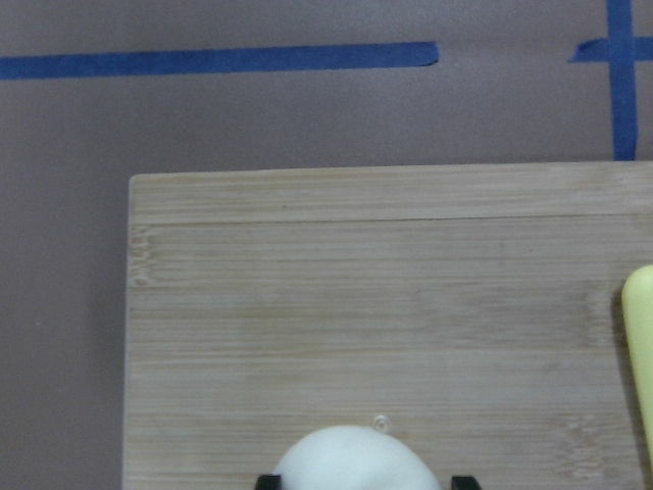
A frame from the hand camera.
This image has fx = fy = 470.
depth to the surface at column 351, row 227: 6.6 inches.
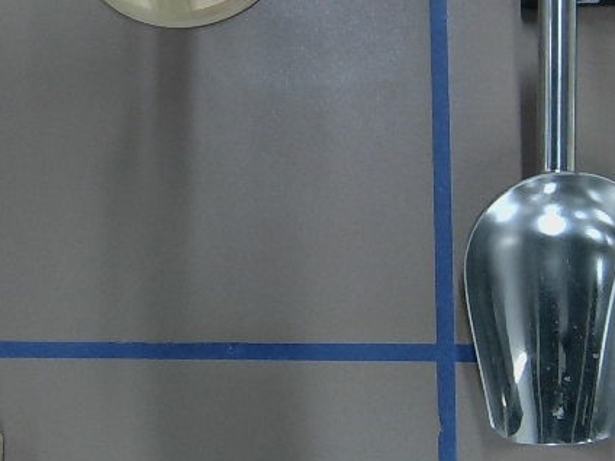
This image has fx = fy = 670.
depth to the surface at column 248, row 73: 16.3 inches.
